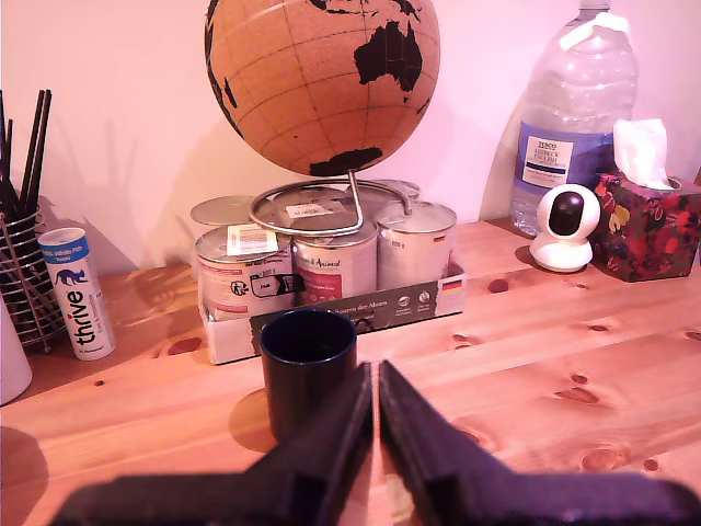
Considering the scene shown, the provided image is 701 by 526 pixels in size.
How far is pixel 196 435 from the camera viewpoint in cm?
44.5

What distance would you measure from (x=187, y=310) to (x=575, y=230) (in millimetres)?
522

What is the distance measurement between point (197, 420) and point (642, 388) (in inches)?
16.79

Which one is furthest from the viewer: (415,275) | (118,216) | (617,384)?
(118,216)

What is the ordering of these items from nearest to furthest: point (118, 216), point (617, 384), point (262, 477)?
point (262, 477), point (617, 384), point (118, 216)

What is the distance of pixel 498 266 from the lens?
2.356 feet

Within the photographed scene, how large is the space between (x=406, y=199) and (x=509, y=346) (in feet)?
0.694

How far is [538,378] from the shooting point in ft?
1.647

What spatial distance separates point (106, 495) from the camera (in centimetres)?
5.7

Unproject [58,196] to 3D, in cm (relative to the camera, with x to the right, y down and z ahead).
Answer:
(-38.0, -8.7, 65.6)

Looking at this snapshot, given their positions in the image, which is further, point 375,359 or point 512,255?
point 512,255

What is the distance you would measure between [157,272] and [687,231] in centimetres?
72.0

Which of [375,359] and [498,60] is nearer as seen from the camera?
[375,359]

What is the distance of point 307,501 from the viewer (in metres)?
0.064

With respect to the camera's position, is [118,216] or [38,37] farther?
[118,216]

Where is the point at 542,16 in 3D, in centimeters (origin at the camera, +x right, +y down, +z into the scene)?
(28.6, -36.5, 74.0)

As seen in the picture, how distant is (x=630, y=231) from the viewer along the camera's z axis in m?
0.655

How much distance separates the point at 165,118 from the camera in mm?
655

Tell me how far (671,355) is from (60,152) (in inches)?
29.67

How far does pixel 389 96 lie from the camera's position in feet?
1.524

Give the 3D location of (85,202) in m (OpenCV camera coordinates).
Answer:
(-0.352, -0.082, 0.670)

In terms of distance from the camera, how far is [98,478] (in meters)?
0.407

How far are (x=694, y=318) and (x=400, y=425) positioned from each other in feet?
2.089
